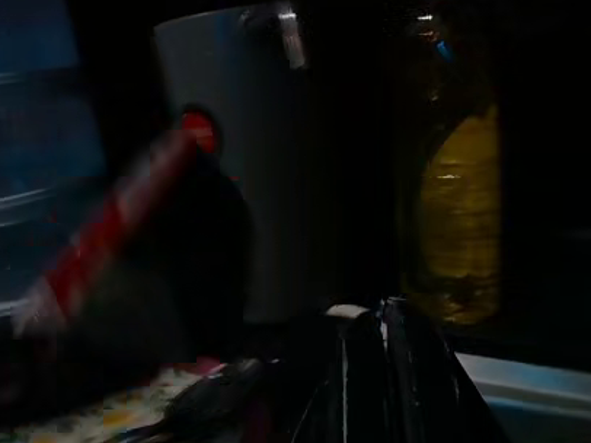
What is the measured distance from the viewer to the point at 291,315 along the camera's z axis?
0.468m

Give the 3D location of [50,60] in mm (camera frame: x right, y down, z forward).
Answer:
(-234, -154, 583)

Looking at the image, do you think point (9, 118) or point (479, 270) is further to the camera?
point (9, 118)

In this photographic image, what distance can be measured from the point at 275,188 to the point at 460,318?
173 millimetres

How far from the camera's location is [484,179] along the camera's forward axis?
0.415m

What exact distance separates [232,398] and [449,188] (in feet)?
0.715

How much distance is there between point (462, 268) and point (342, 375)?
1.236ft

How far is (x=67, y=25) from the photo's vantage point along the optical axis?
1.926 ft

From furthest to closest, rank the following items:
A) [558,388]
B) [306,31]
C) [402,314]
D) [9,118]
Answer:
[9,118]
[558,388]
[306,31]
[402,314]

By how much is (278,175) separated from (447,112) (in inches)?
5.14

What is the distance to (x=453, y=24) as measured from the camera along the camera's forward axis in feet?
1.298

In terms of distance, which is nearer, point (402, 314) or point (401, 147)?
point (402, 314)

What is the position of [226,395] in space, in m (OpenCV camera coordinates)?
(-0.041, 0.105, 0.355)

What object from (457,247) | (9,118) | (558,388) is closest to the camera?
(558,388)

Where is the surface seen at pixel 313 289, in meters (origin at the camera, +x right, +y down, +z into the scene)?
(0.015, 0.053, 0.468)

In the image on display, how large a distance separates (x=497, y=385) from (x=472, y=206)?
0.130 metres

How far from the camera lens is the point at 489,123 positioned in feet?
1.322

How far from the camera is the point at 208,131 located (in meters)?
0.439

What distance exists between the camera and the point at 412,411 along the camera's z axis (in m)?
0.075

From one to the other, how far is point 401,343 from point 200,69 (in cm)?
37.3

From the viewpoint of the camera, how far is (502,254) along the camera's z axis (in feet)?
1.430

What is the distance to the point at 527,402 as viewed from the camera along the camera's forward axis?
390 millimetres

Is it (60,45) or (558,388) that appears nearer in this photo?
(558,388)
